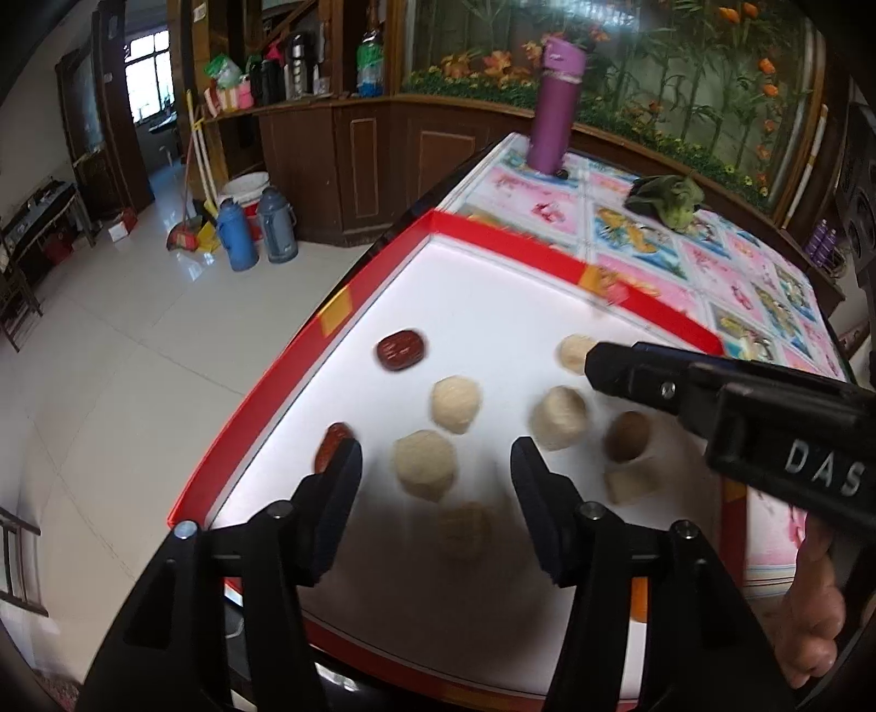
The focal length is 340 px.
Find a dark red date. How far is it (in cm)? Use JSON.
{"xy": [403, 349], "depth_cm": 16.8}
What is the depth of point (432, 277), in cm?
22.6
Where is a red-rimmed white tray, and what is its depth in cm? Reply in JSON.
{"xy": [476, 633], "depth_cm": 10.1}
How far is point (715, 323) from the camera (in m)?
0.250
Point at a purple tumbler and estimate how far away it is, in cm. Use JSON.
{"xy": [548, 119], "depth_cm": 36.9}
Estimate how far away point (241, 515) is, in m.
0.120
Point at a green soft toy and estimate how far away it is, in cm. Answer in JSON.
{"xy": [670, 196], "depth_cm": 33.2}
